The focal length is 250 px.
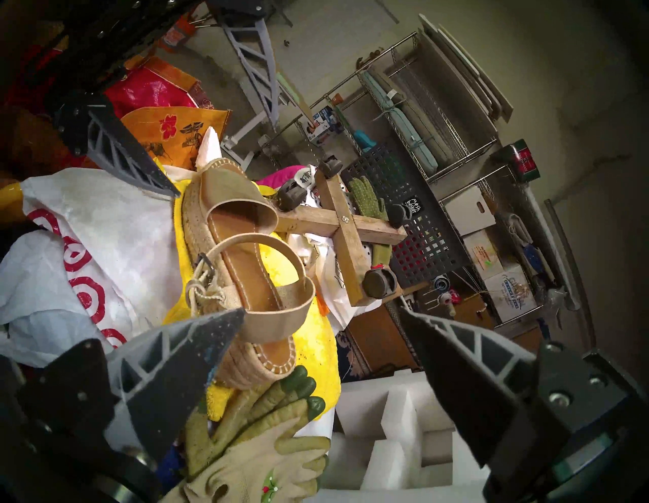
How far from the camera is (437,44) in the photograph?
71.56 inches

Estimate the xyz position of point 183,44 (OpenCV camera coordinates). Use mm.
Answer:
(-1474, -2162, 2222)

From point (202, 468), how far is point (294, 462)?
101 millimetres

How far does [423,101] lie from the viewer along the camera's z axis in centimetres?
211.3

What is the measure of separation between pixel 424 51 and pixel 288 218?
256.3 cm

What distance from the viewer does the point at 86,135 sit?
0.12 metres

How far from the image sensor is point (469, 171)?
7.268 feet

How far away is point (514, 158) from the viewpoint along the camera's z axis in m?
1.69

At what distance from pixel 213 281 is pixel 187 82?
1.592 feet

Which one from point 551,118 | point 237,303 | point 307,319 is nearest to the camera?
point 237,303

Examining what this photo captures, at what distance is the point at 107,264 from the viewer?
184mm

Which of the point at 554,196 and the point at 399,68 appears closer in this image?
the point at 554,196

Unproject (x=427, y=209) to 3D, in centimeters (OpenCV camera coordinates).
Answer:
(33.1, -11.2, 74.6)

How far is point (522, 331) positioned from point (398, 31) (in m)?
3.42

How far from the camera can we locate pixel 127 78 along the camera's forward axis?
0.37m

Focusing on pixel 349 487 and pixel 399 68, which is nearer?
pixel 349 487

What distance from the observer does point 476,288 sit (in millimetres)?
2036

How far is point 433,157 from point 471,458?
204.9cm

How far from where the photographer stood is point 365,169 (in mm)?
820

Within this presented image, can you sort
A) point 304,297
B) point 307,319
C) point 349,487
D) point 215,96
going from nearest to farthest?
1. point 304,297
2. point 307,319
3. point 349,487
4. point 215,96

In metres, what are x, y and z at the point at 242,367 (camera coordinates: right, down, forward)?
(-0.063, 0.099, 0.190)

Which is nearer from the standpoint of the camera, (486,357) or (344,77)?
(486,357)

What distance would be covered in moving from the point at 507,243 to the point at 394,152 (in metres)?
1.81
